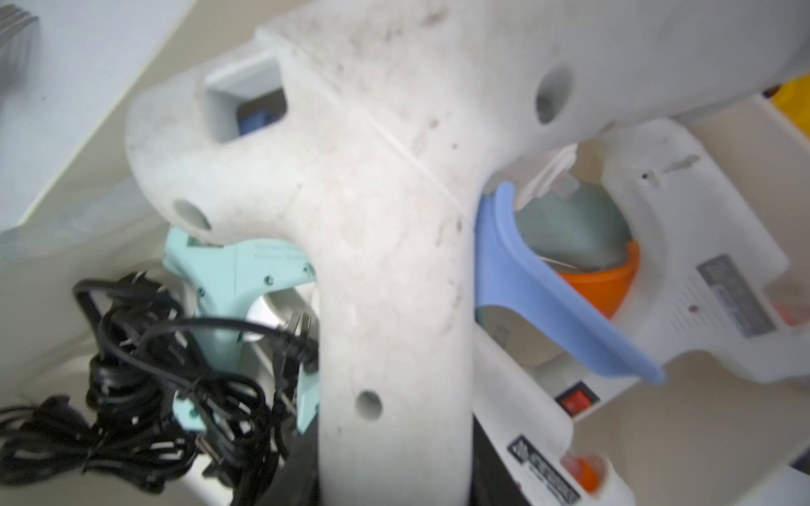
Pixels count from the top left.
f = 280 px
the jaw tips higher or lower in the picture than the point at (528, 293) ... lower
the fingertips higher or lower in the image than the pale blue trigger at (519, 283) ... lower
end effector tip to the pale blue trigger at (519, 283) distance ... 6 cm
